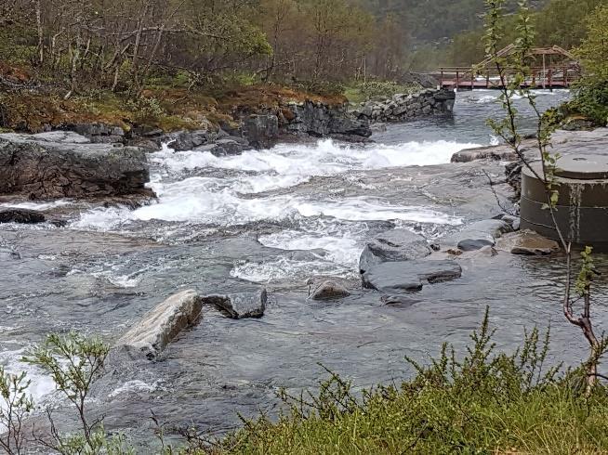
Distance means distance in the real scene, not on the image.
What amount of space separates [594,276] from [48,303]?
25.5 feet

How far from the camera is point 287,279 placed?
1015cm

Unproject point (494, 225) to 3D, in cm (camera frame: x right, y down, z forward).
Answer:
(357, -4, 1216)

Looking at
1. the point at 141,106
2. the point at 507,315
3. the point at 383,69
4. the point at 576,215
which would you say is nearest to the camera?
the point at 507,315

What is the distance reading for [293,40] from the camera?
38062 mm

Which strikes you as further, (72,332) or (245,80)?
(245,80)

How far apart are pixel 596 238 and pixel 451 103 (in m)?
32.9

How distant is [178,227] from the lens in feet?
43.8

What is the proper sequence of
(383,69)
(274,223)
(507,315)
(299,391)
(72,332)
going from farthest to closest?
(383,69) > (274,223) > (507,315) > (299,391) > (72,332)

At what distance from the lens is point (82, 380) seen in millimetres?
3971

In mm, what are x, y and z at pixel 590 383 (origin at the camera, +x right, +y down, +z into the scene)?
(1973, 1071, 4457)

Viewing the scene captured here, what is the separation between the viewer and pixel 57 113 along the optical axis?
20.2 meters

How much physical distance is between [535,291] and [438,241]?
112 inches

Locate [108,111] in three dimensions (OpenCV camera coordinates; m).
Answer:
(-6.65, -3.93, 22.00)

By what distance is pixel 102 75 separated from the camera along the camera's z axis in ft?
82.3

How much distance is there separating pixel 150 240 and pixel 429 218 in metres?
5.81

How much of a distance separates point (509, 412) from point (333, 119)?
27494mm

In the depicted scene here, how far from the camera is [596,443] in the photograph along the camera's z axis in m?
3.61

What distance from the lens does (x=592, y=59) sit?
81.0ft

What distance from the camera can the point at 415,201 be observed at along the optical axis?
50.8 ft

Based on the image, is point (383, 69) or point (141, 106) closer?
point (141, 106)

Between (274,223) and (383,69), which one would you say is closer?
(274,223)

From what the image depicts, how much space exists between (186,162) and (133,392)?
14.5m
